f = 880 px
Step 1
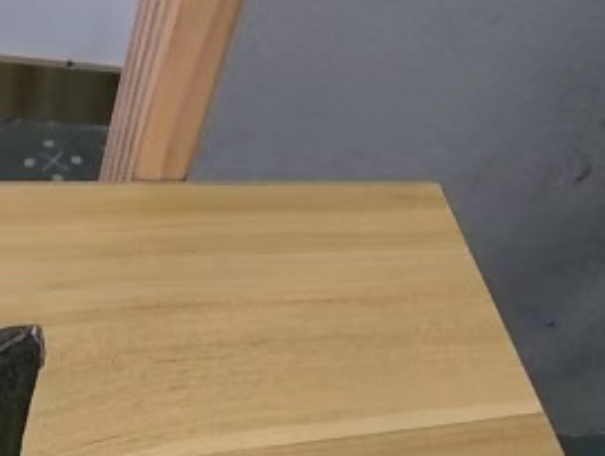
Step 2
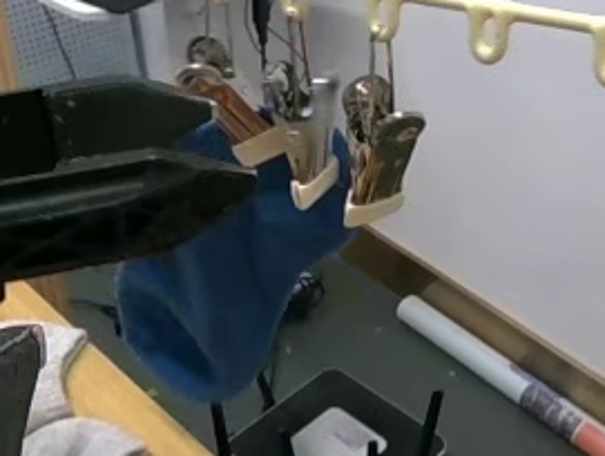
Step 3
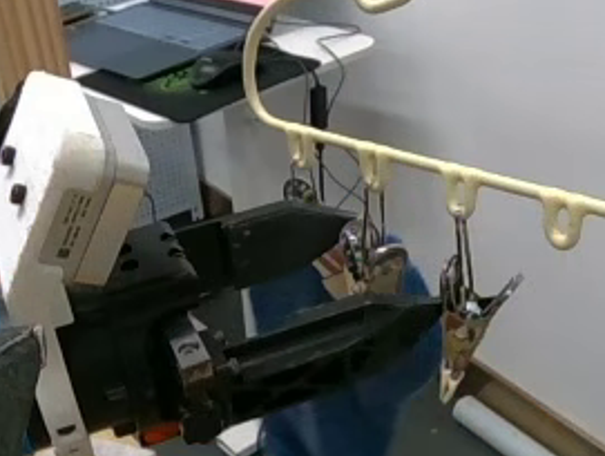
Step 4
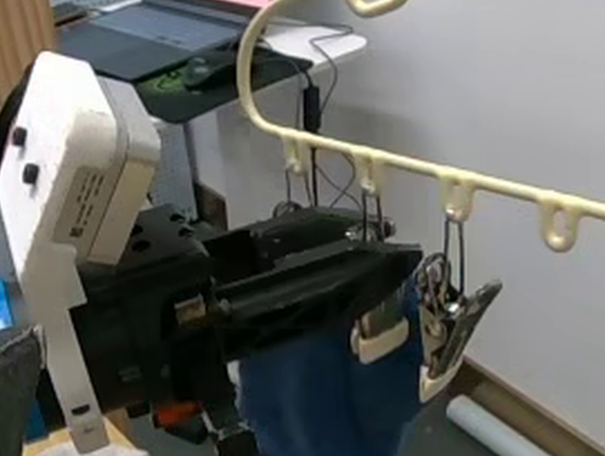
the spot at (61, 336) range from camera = 23.5 cm
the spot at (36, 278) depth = 22.6 cm
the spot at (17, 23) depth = 53.8 cm
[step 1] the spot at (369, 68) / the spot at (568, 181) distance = 23.8 cm
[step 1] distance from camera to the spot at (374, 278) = 26.8 cm
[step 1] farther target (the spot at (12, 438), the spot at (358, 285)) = The spot at (358, 285)
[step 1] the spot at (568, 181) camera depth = 72.1 cm
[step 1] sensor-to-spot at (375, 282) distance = 26.8 cm
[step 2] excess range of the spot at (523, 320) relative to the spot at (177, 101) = 109.7 cm
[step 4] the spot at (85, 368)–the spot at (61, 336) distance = 1.3 cm
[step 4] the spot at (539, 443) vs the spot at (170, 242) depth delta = 108.8 cm
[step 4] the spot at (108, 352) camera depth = 24.5 cm
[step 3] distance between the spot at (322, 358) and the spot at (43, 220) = 10.2 cm
